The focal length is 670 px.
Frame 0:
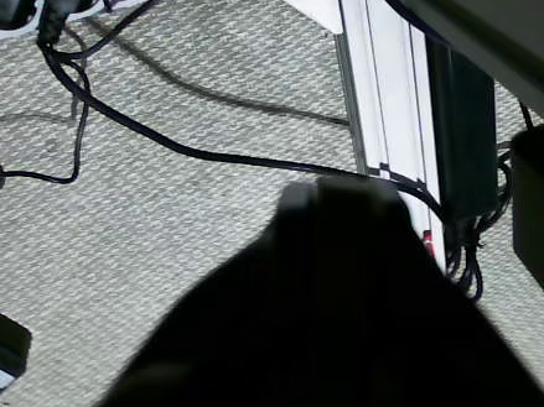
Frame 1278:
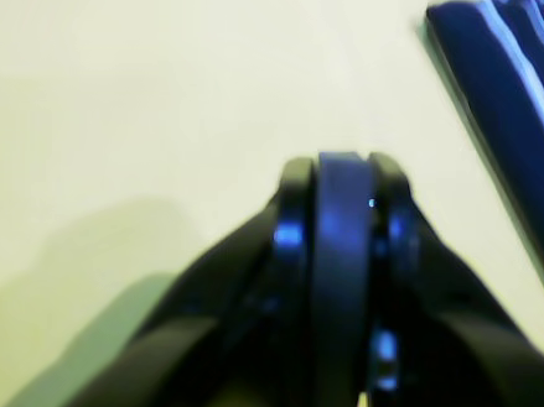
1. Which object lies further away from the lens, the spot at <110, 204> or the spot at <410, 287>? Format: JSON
{"result": "spot at <110, 204>"}
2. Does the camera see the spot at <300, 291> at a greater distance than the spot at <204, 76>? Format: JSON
{"result": false}
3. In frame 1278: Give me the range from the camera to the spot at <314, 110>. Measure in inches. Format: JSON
{"result_in": 7.2}
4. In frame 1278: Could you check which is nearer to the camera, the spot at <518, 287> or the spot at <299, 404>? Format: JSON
{"result": "spot at <299, 404>"}
